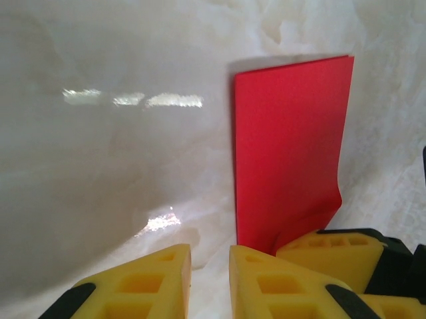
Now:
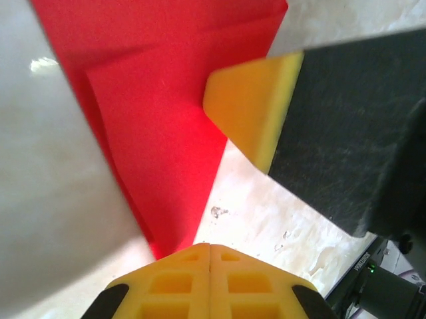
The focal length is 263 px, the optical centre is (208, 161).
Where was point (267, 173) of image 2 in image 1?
moved
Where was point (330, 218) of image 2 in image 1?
moved
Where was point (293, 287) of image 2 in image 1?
on the gripper
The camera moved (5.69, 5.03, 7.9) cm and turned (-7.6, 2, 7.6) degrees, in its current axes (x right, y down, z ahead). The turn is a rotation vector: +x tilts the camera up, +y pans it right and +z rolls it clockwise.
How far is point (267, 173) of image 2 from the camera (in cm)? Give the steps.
Match in image 1: it moved, so can't triangulate
Depth ≈ 7.3 cm
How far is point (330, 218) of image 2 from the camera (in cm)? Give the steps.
Match in image 1: it moved, so can't triangulate
Depth ≈ 7.0 cm
